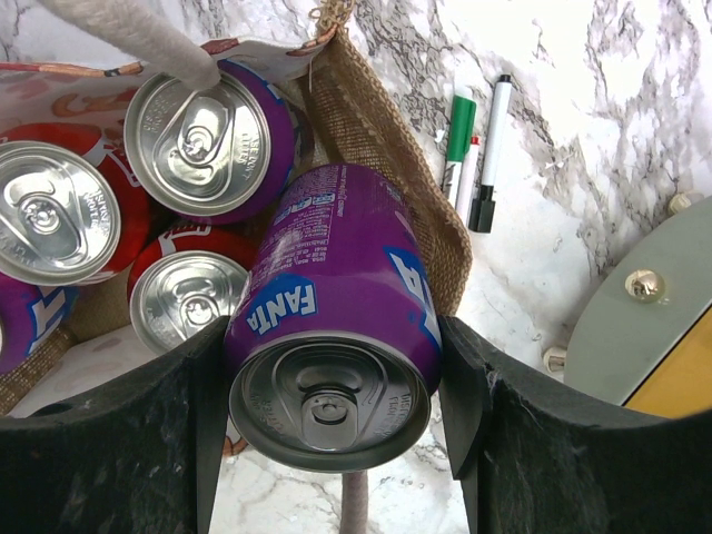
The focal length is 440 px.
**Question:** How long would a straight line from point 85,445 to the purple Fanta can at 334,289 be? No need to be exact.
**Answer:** Around 6 cm.

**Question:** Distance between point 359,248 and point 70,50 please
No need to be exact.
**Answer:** Around 23 cm.

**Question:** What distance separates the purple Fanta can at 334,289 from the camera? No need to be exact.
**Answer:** Around 11 cm.

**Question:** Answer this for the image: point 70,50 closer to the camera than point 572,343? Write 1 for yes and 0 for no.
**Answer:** 1

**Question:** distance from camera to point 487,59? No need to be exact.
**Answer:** Around 28 cm.

